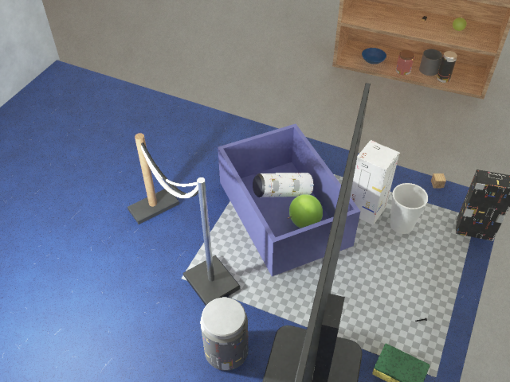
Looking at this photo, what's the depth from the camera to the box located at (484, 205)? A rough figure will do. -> It's roughly 1.2 meters from the lens.
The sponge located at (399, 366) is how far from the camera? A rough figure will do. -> I'd estimate 1.1 meters.
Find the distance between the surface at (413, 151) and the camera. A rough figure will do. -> I'd say 2.5 meters.
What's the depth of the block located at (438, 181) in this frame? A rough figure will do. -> About 1.4 meters.
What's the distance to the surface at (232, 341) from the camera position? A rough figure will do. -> Maybe 1.0 meters.
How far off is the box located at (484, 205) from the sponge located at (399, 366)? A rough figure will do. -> About 0.4 meters, straight-line.
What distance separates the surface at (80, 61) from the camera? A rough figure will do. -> About 2.9 meters from the camera.
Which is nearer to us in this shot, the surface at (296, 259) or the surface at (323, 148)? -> The surface at (296, 259), it seems.
